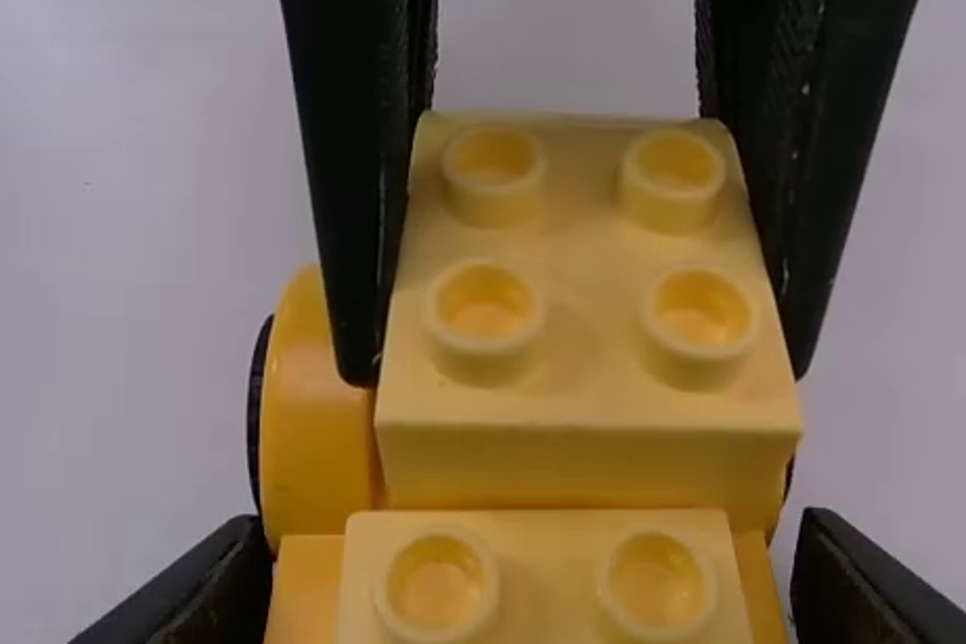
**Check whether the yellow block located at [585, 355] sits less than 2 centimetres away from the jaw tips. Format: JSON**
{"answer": false}

